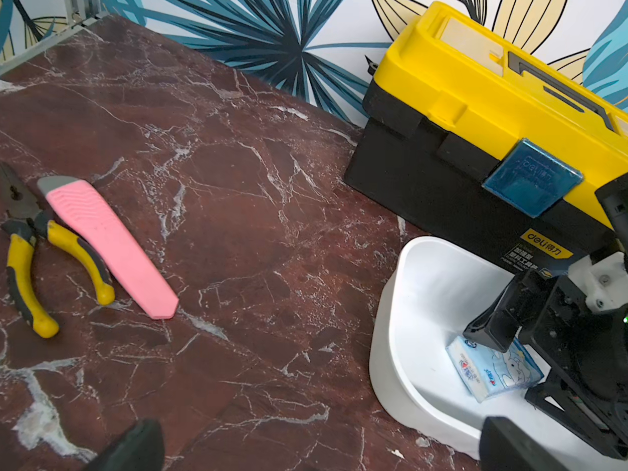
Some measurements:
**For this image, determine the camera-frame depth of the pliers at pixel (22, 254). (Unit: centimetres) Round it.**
It's roughly 25 centimetres from the lens.

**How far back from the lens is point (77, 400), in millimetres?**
Somewhere near 223 millimetres.

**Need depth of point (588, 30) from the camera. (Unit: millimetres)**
Somewhere near 424 millimetres.

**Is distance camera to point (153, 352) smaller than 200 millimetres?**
nope

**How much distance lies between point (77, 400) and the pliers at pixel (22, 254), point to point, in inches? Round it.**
I get 4 inches.

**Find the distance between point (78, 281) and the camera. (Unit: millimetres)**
Looks like 266 millimetres.

